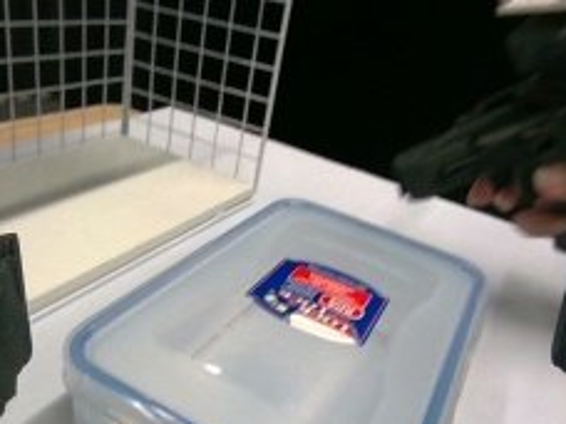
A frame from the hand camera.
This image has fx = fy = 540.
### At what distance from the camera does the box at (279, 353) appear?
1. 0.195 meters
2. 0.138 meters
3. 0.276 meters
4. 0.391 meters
1

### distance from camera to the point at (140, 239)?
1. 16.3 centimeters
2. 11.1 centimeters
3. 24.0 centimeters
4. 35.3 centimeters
4

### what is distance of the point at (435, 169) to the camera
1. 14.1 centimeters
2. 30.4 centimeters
2

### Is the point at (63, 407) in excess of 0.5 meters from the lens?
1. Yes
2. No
2

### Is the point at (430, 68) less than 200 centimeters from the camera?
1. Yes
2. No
1

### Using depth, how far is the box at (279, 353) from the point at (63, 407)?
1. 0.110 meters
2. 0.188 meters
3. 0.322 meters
1

